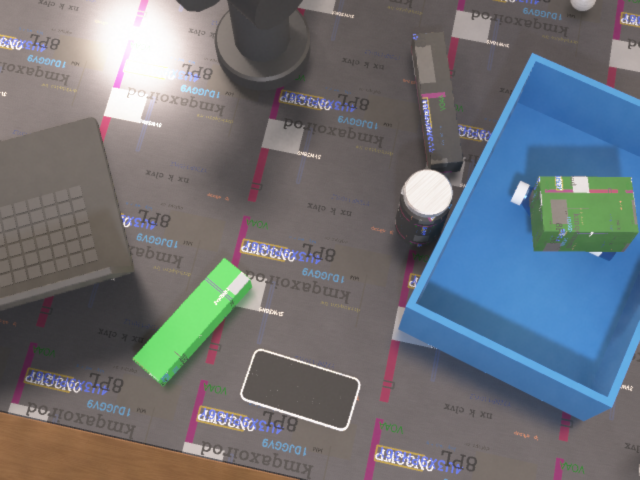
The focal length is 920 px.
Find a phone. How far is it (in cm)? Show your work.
Location: (300, 389)
Edges: (247, 372), (353, 406)
Size in pixels = √((353 - 247)² + (406 - 372)²) = 111 px
Actual size ≈ 14.2 cm
Depth = focal length · actual size / size in pixels = 920 · 14.2 / 111 = 117.7 cm
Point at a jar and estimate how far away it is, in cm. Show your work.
Location: (423, 207)
Edges: (400, 199), (446, 216)
Size in pixels = √((446 - 400)² + (216 - 199)²) = 49 px
Actual size ≈ 6.1 cm
Depth = focal length · actual size / size in pixels = 920 · 6.1 / 49 = 114.5 cm
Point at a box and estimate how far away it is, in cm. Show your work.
Location: (193, 322)
Edges: (147, 372), (239, 270)
Size in pixels = √((239 - 147)² + (372 - 270)²) = 137 px
Actual size ≈ 17.3 cm
Depth = focal length · actual size / size in pixels = 920 · 17.3 / 137 = 116.2 cm
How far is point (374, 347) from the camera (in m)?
1.192
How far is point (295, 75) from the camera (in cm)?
130.2
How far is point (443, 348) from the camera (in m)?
1.175
